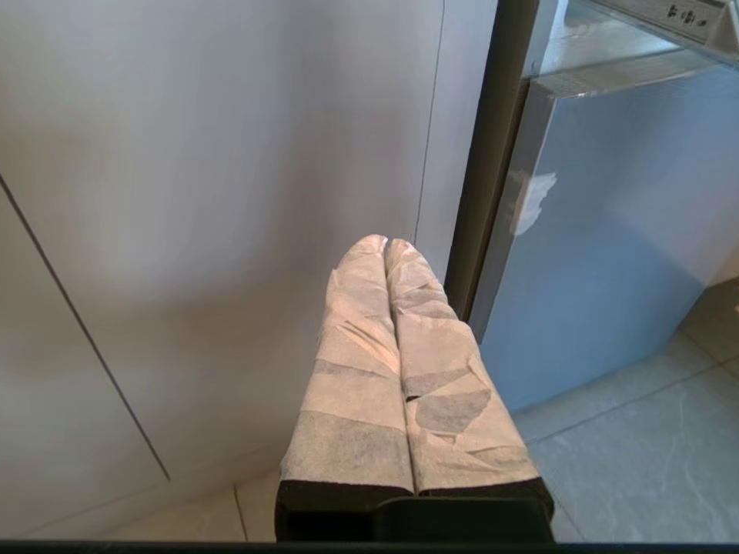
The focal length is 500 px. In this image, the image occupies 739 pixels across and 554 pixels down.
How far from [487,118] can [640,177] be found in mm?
239

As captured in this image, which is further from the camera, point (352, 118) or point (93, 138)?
point (352, 118)

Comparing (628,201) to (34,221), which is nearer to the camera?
(34,221)

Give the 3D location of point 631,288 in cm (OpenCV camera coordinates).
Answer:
(47.4, 2.1, 95.1)

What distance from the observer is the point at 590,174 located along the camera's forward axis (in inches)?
26.25

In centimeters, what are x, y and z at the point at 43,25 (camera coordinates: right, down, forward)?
(-24.7, -19.1, 37.1)

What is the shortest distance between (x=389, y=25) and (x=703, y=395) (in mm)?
1173

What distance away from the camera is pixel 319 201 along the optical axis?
603 millimetres

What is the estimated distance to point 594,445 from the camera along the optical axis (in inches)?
44.05

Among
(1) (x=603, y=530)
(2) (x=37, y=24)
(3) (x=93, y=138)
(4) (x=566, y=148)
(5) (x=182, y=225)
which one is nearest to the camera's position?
(2) (x=37, y=24)

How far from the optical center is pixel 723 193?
2.842ft

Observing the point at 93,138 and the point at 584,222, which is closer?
the point at 93,138

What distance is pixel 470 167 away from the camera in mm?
729

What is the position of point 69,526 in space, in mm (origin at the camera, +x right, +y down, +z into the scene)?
(-511, 426, 828)

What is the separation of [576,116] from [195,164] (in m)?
0.418

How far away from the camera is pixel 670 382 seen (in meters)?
1.244

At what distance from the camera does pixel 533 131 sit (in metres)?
0.595

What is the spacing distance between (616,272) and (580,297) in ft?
0.230

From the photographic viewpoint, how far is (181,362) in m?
0.681

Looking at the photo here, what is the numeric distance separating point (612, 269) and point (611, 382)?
48.1 centimetres

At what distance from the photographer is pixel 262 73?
470mm

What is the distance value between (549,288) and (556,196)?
200 mm

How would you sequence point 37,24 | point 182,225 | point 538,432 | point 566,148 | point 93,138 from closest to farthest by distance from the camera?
1. point 37,24
2. point 93,138
3. point 182,225
4. point 566,148
5. point 538,432
